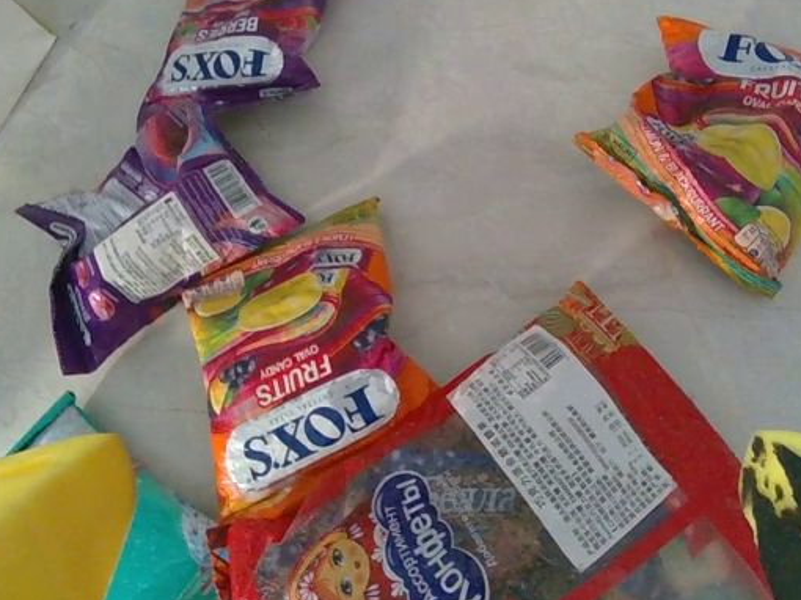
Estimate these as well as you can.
With the small red-yellow packet @ (x=735, y=143) as the reference, is the teal packet @ (x=162, y=572) down or up on screen?
Down
To get to the small red-yellow packet @ (x=735, y=143), must the purple packet @ (x=179, y=208) move right or left in the picture?
Right
Where is the large red packet @ (x=561, y=478) relative to the small red-yellow packet @ (x=735, y=143) in the image, left or right?
Left
The teal packet @ (x=162, y=572) is the target. Which way does the small red-yellow packet @ (x=735, y=143) have to move in the image to reach it, right or left?
Left
To land on the purple packet @ (x=179, y=208), should the teal packet @ (x=162, y=572) move up or down on screen?
Up
To get to the large red packet @ (x=561, y=478), does the purple packet @ (x=179, y=208) need to travel up or down in the frame?
Down
